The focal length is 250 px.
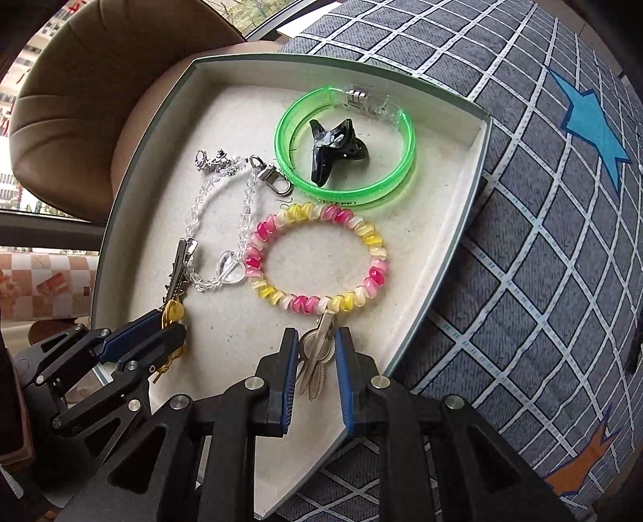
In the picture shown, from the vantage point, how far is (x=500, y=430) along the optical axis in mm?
104

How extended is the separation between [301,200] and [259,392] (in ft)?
0.33

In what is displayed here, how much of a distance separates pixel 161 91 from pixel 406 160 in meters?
0.56

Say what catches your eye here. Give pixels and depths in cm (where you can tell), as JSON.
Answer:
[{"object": "beige hair clip", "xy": [316, 353], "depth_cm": 12.7}, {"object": "pink-yellow bracelet", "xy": [317, 257]}, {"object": "grey checked tablecloth", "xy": [542, 240]}, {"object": "tray", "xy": [454, 224], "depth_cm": 9.4}]

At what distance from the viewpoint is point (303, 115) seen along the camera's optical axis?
0.12m

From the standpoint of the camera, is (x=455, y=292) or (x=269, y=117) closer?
(x=455, y=292)

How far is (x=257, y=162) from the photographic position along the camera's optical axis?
0.14 m

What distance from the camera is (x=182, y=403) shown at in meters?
0.06

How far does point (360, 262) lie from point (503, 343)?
9.7cm

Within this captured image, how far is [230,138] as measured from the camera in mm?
145

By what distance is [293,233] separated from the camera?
13.3cm

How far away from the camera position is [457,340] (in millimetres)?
115

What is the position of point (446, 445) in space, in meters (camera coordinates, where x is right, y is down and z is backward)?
(0.037, 0.049, -0.050)

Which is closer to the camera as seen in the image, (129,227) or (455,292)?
(455,292)

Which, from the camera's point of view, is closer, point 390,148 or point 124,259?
point 390,148

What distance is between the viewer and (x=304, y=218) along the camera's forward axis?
129 millimetres

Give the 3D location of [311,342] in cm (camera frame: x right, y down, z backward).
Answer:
(-0.2, 3.7, -12.9)

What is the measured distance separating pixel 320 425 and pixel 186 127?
239 millimetres
